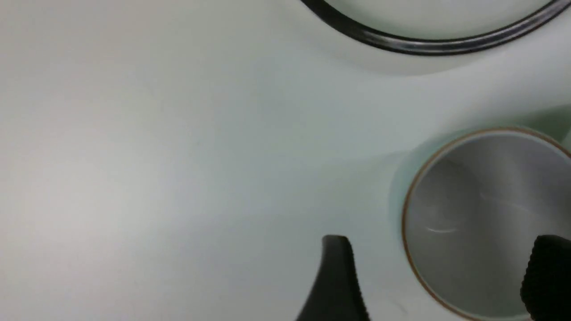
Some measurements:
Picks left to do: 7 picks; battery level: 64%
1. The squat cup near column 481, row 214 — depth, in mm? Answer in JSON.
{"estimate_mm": 214}
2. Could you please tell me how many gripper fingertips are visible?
Two
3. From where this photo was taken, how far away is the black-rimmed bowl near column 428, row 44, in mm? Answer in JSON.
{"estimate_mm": 197}
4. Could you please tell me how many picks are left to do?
7 picks
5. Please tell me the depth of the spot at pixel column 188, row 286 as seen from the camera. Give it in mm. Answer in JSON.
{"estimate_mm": 232}
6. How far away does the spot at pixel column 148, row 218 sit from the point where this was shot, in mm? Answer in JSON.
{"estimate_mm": 231}
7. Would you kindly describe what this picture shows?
Dark gripper fingertips are near a greyish cup or bowl with a brown rim on a pale surface, with part of a round black-rimmed object at the top.
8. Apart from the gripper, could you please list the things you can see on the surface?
A brown-rimmed cup or bowl, and a round black-rimmed object
